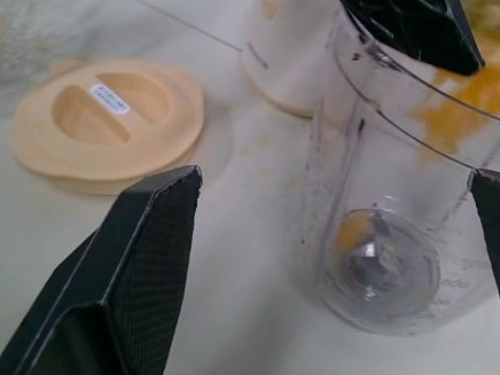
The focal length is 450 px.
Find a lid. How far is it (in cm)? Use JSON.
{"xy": [111, 122], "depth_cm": 32.1}
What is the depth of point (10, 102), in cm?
34.2
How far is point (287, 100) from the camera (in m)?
0.386
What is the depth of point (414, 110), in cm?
14.5
